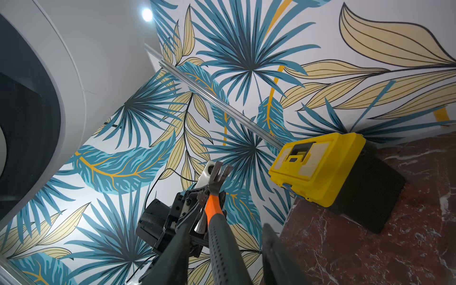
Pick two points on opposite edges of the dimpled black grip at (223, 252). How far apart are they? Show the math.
Real span ~ 1.3 cm
Edges: (210, 257), (238, 247)
Span in the image = sqrt((238 - 210)**2 + (257 - 247)**2) = 30 px
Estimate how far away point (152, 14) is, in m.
0.67
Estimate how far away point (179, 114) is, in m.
0.83
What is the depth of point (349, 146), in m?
0.35
